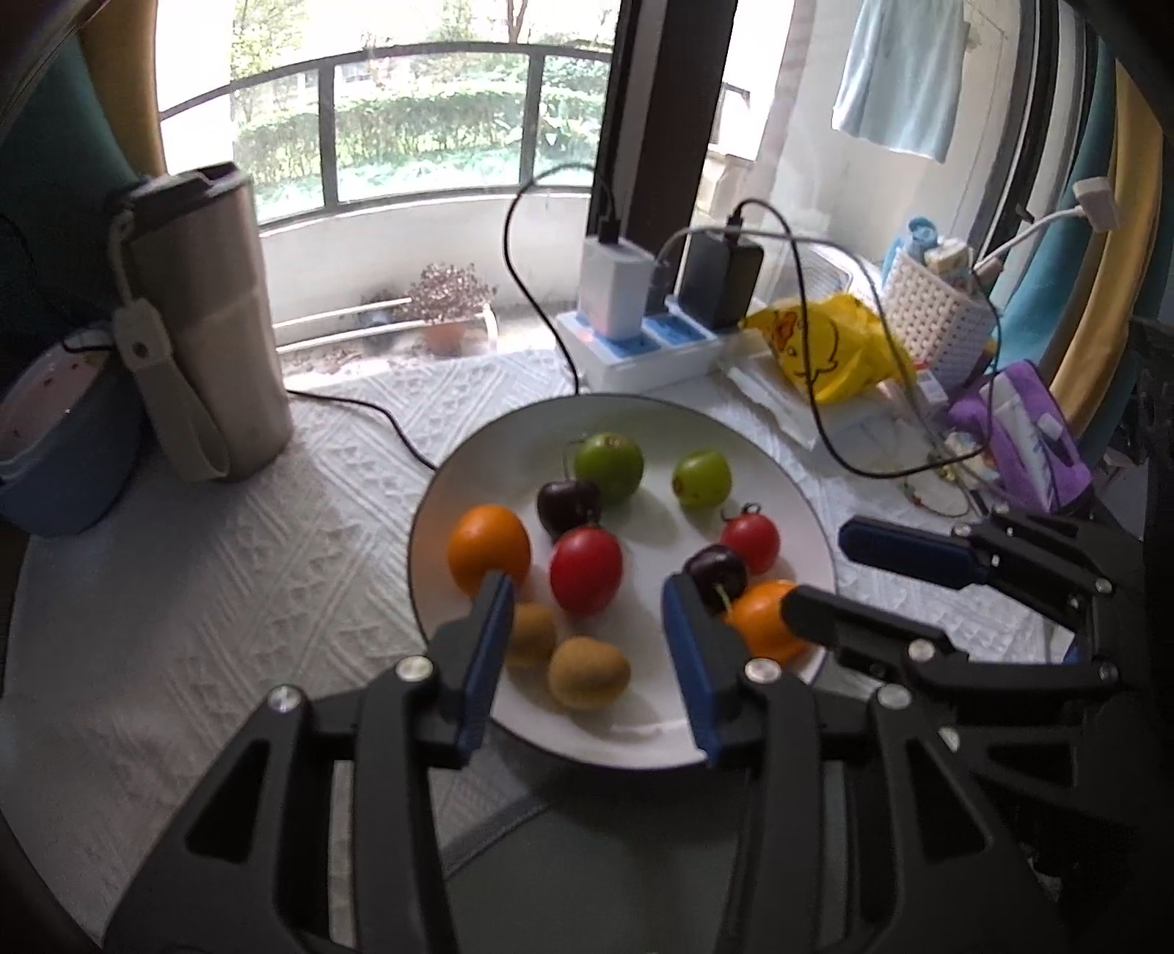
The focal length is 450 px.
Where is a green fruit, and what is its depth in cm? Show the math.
Location: (609, 461)
Opposite edges: (585, 441), (635, 489)
Size in the image = √((635 − 585)² + (489 − 441)²) = 69 px
Physical size ≈ 3.2 cm
Distance = focal length × physical size ÷ size in the image = 450 × 3.2 ÷ 69 = 20.9 cm
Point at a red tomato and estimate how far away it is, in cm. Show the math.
Location: (588, 561)
Opposite edges: (585, 527), (585, 615)
Size in the image = 615 − 527 = 88 px
Physical size ≈ 3.2 cm
Distance = focal length × physical size ÷ size in the image = 450 × 3.2 ÷ 88 = 16.4 cm
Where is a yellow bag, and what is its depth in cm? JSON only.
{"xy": [850, 349], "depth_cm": 24.4}
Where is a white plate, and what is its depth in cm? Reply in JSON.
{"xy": [503, 465], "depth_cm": 20.6}
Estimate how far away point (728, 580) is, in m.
0.165
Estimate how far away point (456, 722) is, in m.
0.070
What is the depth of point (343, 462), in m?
0.220
